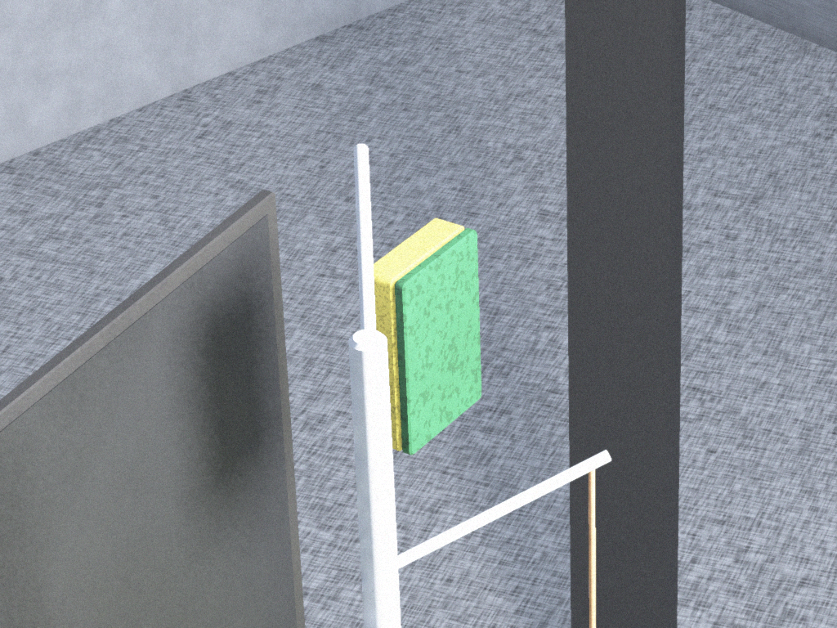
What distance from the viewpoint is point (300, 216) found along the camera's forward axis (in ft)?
13.89

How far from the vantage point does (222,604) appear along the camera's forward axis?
154.3 centimetres

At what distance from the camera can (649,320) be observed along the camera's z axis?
2787 millimetres

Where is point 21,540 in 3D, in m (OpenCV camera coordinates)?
(-0.188, 0.107, 1.356)

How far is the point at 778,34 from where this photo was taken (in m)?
4.70

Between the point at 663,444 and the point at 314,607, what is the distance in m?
0.70

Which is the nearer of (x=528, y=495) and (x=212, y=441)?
(x=528, y=495)

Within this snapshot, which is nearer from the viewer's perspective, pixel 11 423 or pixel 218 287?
pixel 11 423

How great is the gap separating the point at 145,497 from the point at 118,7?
3077 mm

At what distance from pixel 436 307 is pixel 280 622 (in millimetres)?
309

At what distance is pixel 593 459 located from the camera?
125.4 centimetres

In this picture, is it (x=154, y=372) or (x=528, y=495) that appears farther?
(x=154, y=372)

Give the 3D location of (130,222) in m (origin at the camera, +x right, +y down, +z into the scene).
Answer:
(-0.425, -0.135, 4.235)

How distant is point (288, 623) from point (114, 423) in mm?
256

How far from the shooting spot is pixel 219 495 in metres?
1.51

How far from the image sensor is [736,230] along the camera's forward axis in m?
4.15

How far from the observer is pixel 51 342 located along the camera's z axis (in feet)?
12.97

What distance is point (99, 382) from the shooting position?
1.38 metres

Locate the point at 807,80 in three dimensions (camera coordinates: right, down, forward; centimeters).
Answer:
(61.7, -37.1, 455.7)

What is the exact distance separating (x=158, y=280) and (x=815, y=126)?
310.7 cm

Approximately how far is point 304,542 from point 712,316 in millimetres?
743
